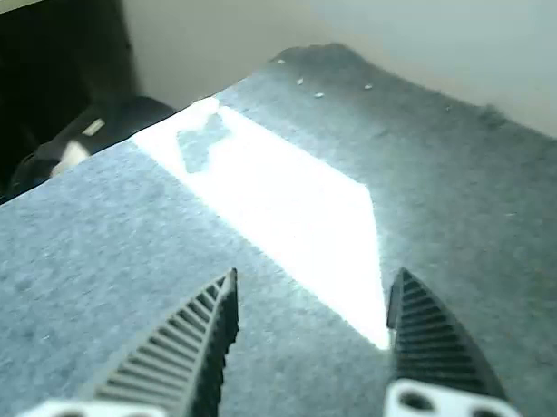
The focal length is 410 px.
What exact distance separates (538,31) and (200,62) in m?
0.701

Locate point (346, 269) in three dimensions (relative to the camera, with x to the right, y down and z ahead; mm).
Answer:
(59, 52, 349)

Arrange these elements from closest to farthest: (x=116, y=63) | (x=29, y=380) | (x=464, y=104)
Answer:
(x=29, y=380), (x=464, y=104), (x=116, y=63)

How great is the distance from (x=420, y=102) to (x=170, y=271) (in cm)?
37.3

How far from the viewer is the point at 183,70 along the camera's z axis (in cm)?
102.4

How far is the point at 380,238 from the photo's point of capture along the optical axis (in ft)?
1.220

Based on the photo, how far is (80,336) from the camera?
1.009 feet

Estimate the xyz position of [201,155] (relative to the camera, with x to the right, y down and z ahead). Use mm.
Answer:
(-84, -58, 451)

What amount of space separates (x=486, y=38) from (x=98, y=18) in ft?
3.462

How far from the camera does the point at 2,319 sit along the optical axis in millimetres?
317

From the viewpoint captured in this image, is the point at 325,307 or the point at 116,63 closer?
the point at 325,307

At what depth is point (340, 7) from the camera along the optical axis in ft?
1.944

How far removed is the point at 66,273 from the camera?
345mm

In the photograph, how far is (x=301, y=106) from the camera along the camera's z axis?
0.515 m

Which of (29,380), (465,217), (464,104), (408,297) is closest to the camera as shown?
(408,297)

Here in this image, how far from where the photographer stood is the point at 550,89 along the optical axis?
0.447 m

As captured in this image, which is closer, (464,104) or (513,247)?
(513,247)

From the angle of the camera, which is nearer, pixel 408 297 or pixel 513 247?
pixel 408 297

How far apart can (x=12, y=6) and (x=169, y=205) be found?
0.705 meters

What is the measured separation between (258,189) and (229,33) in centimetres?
51.8

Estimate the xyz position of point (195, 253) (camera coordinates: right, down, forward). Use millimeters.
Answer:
(-73, 40, 361)

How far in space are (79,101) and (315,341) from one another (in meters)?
1.225

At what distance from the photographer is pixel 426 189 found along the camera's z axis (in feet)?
1.362
